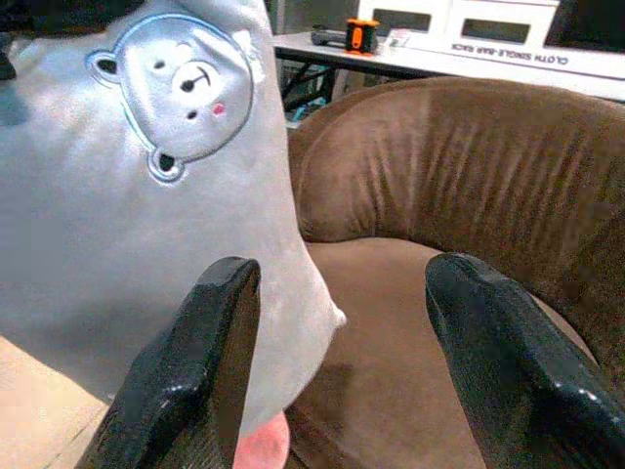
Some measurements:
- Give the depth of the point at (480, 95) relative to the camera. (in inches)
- It's roughly 33.6 inches from the lens.
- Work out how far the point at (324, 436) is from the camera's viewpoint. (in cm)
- Estimated at 56.0 centimeters.
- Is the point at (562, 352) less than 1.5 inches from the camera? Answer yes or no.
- no
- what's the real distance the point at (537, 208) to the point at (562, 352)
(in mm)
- About 832 millimeters apart.
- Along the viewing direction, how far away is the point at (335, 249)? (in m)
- I'd say 0.877 meters.
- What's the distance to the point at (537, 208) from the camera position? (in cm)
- The point at (537, 208) sits about 78.0 centimeters away.
